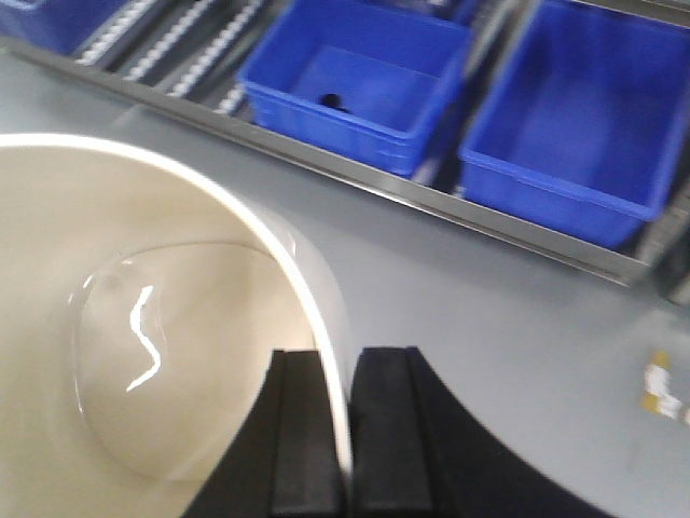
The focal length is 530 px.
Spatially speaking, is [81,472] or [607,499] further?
[607,499]

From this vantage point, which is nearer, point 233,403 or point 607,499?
point 233,403

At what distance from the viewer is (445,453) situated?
7.6cm

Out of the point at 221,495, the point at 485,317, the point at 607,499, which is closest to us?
the point at 221,495

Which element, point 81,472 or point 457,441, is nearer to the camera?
point 457,441

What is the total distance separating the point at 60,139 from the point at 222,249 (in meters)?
0.066

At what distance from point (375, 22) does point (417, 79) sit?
168 millimetres

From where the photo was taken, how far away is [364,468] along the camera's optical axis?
0.260ft

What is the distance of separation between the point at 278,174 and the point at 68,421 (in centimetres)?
144.4

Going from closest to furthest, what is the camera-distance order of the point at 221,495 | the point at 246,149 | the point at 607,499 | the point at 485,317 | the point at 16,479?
1. the point at 221,495
2. the point at 16,479
3. the point at 607,499
4. the point at 485,317
5. the point at 246,149

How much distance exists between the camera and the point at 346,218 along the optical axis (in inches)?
57.42

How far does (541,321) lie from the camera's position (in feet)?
3.976

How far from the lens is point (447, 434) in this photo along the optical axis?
0.081 meters

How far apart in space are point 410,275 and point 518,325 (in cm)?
27.5

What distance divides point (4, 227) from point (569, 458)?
1088mm

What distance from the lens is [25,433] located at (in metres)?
0.172

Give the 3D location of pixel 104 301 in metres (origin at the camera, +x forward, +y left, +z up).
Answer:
(0.190, 0.085, -0.021)

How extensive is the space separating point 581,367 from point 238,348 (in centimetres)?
110.9

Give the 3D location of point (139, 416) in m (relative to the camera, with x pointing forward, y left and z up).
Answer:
(0.187, 0.071, -0.061)

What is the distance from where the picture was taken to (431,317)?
1.235 meters

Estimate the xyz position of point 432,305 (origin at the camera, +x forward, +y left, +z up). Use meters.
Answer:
(1.257, -0.207, -0.152)

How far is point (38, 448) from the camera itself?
0.173m

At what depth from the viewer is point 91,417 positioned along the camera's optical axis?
0.607 feet
